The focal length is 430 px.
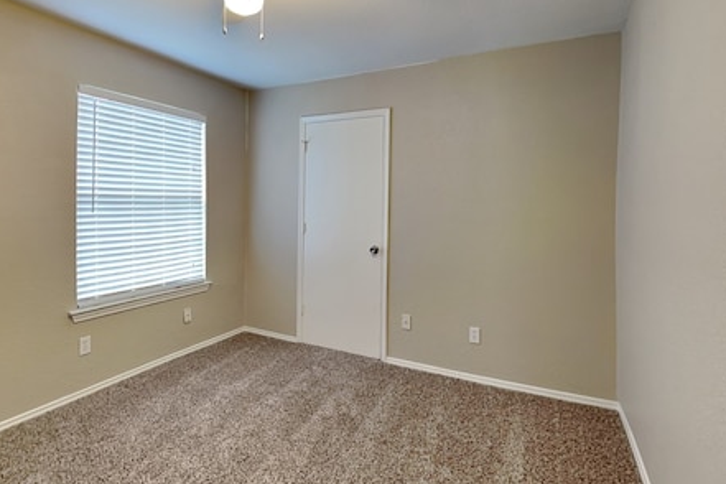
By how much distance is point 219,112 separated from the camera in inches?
147

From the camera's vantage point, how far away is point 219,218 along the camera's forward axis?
150 inches

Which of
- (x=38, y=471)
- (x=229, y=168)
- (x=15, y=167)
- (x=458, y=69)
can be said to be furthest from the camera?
(x=229, y=168)

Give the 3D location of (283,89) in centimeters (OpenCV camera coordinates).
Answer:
(-74, -139, 388)

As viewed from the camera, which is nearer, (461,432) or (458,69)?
(461,432)

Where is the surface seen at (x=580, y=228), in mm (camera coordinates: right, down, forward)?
(1383, -89, 2900)

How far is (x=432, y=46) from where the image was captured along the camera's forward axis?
3.00 meters

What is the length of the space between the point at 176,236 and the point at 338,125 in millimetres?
1633

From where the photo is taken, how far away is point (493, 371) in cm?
318

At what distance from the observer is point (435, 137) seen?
3.31m

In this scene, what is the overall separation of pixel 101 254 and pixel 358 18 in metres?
2.25

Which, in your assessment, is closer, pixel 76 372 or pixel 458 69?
pixel 76 372

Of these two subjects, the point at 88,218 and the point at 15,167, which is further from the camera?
the point at 88,218

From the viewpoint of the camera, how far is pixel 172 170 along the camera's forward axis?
130 inches

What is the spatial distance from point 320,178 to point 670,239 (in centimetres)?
262

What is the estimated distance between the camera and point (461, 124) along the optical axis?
322cm

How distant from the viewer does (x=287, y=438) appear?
231cm

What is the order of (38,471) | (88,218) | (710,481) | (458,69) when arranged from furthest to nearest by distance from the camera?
(458,69)
(88,218)
(38,471)
(710,481)

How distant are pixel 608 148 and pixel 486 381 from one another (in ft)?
5.73

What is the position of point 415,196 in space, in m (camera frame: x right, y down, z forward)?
(0.39, -0.35, 3.39)

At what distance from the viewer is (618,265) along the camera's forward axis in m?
2.76

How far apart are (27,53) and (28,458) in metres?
2.19

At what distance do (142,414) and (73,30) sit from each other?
2400 mm
